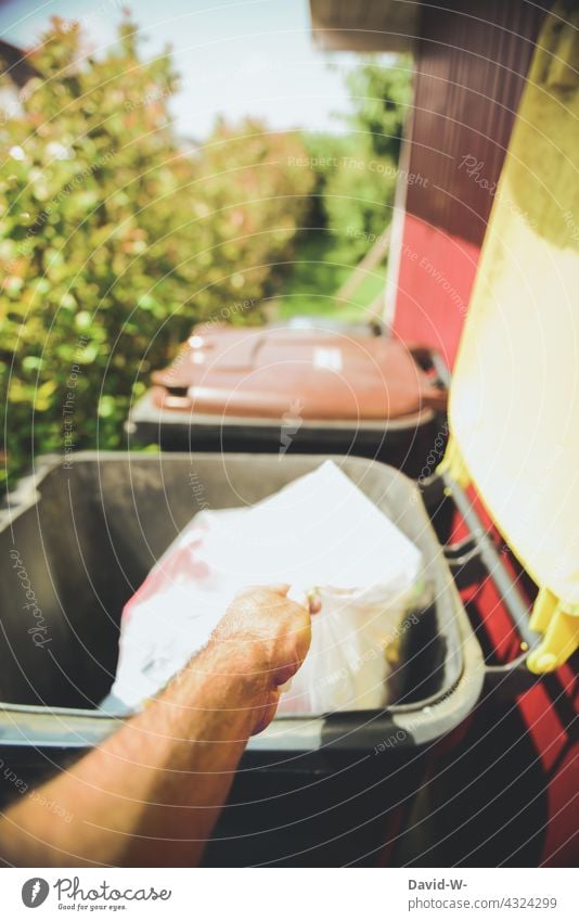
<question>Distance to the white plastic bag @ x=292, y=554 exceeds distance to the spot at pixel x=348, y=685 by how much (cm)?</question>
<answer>10.5 cm</answer>
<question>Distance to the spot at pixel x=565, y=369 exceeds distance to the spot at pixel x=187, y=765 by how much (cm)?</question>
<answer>10.0 cm</answer>
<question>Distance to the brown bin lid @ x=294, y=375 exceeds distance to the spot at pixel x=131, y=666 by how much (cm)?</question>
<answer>33.5 cm</answer>
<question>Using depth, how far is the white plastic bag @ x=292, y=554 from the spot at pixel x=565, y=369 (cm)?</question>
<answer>38.8 cm</answer>
